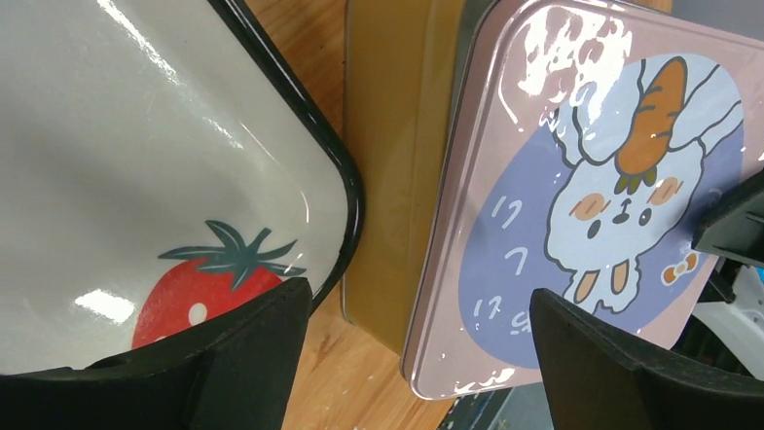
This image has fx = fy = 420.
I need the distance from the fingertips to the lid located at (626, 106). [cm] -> 10.4 centimeters
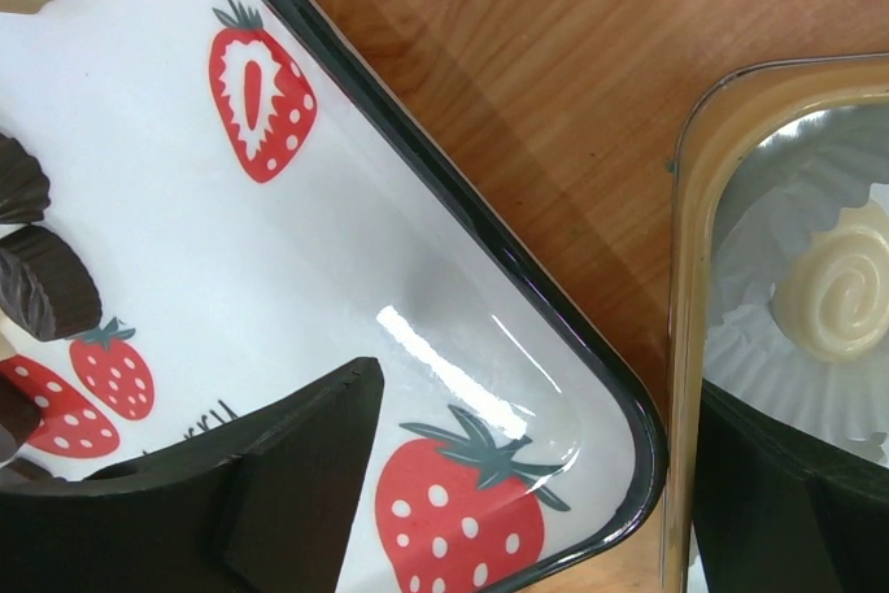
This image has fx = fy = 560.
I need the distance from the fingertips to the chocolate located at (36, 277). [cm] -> 15.0 centimeters
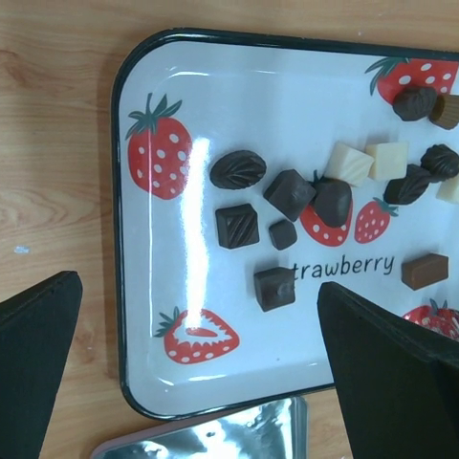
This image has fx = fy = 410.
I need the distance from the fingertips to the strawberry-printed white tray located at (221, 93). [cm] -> 15.2 centimeters
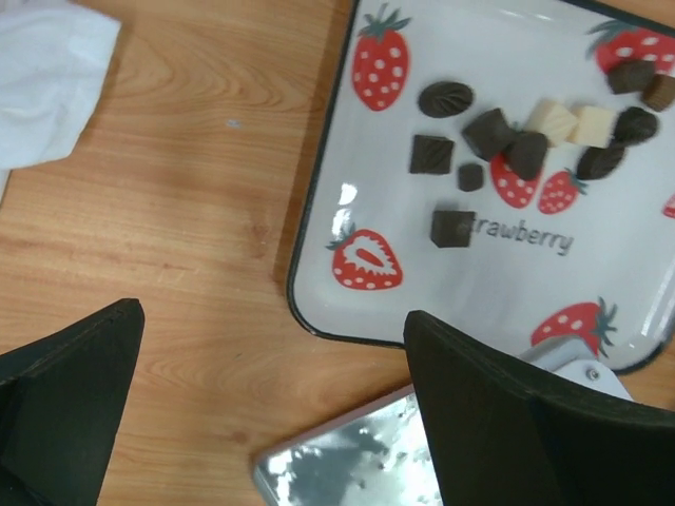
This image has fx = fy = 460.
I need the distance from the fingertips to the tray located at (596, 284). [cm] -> 36.0 centimeters
